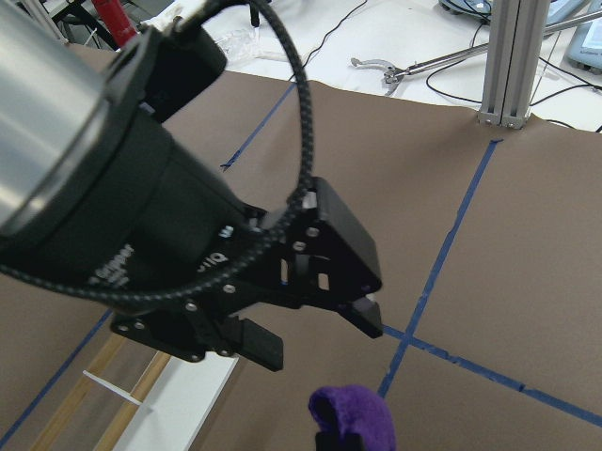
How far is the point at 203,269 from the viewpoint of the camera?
0.682 ft

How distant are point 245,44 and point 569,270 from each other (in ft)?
3.342

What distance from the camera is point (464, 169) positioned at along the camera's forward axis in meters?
0.646

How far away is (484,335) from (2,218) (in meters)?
0.484

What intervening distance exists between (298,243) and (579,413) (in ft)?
1.298

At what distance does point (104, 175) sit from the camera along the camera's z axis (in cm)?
16.9

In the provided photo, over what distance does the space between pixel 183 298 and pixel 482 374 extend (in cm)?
38.8

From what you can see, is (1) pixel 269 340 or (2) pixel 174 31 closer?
(2) pixel 174 31

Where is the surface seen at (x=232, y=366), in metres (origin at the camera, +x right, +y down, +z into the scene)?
(-0.087, 0.180, 0.546)

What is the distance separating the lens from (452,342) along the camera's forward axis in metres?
0.501

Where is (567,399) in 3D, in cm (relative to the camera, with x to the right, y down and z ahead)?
(27.0, 17.9, 44.0)

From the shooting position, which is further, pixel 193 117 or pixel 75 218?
pixel 193 117

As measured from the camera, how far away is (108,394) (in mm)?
561

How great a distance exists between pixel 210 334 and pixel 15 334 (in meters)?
0.575

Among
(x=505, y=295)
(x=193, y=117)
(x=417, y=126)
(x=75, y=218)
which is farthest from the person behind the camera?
(x=193, y=117)

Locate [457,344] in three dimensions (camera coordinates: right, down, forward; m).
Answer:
(0.178, 0.138, 0.499)

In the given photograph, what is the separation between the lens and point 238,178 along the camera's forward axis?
74.8cm

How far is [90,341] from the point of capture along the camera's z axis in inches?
24.47

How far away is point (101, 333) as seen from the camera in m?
0.625

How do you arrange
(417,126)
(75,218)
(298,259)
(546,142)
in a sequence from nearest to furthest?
(75,218) → (298,259) → (546,142) → (417,126)

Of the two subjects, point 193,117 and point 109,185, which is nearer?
point 109,185

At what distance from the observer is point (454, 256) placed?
56.5cm

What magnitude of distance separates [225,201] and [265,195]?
0.502 meters
